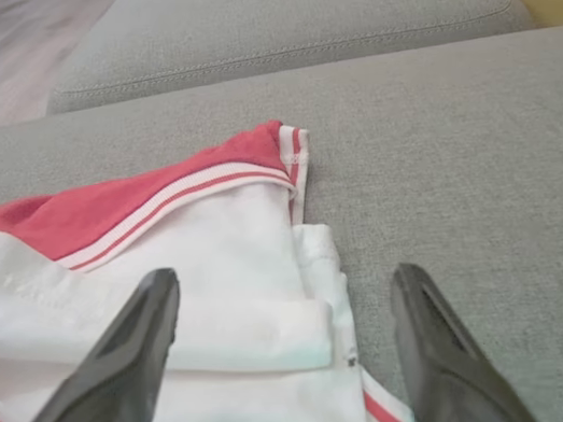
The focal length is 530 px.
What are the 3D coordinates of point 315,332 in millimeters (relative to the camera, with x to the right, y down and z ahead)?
(10, 37, 159)

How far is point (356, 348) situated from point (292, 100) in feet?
0.68

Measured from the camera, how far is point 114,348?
8.6 cm

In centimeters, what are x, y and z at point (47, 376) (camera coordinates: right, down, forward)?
(-7.4, 5.2, 16.4)

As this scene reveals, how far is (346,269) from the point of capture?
7.75 inches

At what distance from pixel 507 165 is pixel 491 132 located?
0.03m

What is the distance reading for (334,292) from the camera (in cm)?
18.0

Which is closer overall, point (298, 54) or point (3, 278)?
point (3, 278)

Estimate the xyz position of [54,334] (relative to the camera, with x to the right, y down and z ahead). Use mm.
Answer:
(-71, 39, 164)

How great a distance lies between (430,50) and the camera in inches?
15.30

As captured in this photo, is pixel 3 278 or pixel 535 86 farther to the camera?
pixel 535 86

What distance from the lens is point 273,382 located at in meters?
0.15

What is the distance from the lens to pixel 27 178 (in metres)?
0.30

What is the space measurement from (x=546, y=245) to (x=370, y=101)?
0.15m

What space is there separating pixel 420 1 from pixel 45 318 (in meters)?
0.52

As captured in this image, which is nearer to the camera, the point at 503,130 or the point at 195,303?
the point at 195,303

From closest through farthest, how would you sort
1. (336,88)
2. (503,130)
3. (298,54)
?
(503,130), (336,88), (298,54)

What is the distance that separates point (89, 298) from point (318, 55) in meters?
0.43

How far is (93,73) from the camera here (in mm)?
589

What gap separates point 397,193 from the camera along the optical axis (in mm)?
230

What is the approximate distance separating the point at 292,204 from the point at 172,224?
1.98 inches

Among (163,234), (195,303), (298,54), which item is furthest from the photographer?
(298,54)

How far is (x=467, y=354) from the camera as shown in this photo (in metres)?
0.08
